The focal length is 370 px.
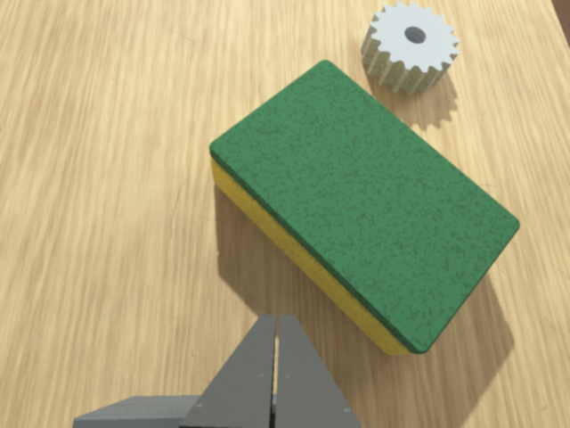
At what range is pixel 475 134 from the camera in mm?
197

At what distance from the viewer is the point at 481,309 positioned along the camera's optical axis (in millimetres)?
162

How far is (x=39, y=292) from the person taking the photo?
143mm

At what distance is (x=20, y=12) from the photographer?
190 millimetres

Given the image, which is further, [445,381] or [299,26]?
[299,26]

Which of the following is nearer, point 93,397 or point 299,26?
point 93,397

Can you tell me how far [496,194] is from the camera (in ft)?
0.606

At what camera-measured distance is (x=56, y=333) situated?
0.455 feet

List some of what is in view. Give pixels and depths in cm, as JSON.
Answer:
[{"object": "gear", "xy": [404, 55], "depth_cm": 18.8}, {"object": "sponge", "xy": [362, 207], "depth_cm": 14.0}]

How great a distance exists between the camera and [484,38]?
0.736 feet

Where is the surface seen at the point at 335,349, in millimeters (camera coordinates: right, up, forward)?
(20, -55, 149)

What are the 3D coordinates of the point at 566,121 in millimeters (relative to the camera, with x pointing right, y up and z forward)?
(159, 52, 208)

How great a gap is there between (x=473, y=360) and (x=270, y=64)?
17.1cm

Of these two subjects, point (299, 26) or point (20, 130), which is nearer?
point (20, 130)

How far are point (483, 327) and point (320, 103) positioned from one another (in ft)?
0.389

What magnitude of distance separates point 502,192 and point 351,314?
0.105 m

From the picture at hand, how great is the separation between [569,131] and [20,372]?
28.3cm

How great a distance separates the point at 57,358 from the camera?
0.136 metres
